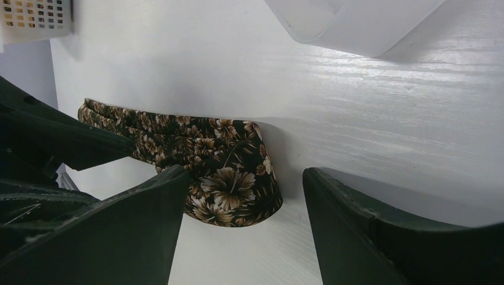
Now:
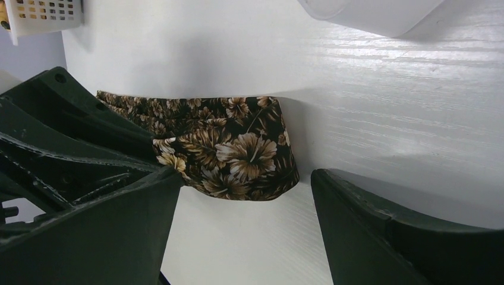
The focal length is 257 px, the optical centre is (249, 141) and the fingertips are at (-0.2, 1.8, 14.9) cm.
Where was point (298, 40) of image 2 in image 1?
[284, 56]
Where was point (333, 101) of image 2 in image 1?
[317, 115]
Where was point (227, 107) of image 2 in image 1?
[215, 128]
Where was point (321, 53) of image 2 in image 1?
[306, 70]
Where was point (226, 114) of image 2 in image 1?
[214, 135]
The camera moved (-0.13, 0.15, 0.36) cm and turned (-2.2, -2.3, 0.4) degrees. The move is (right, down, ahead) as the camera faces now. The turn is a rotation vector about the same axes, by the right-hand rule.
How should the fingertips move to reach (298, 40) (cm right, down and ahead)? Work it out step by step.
Same point in image 1: (284, 56)
Lens distortion: small
Without the rotation = (284, 56) rotated by (2.2, 2.3, -0.4) degrees = (294, 44)
Disparity in x = 294 - 298 = -4 px, too small to triangulate
Depth by eye ≈ 14.7 cm
Right of the camera = (x - centre x) * depth / focal length = (298 - 249) * 14.7 / 257 = 2.8 cm
Down from the camera = (y - centre y) * depth / focal length = (40 - 141) * 14.7 / 257 = -5.8 cm
Offset = (right, down, depth) - fingertips = (2.8, -5.8, 14.7) - (-0.2, 1.8, 14.9) = (3.0, -7.6, -0.2) cm
If I closed now, would that point be between the fingertips? no
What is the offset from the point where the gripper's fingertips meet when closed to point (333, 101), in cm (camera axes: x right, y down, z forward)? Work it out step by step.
Same point in image 1: (317, 115)
Lens distortion: small
Without the rotation = (317, 115) rotated by (2.2, 2.3, -0.4) degrees = (328, 104)
Disparity in x = 328 - 333 = -5 px, too small to triangulate
Depth by eye ≈ 13.8 cm
Right of the camera = (x - centre x) * depth / focal length = (333 - 249) * 13.8 / 257 = 4.5 cm
Down from the camera = (y - centre y) * depth / focal length = (101 - 141) * 13.8 / 257 = -2.1 cm
Offset = (right, down, depth) - fingertips = (4.5, -2.1, 13.8) - (-0.2, 1.8, 14.9) = (4.7, -3.9, -1.1) cm
If I closed now, would that point be between the fingertips? no
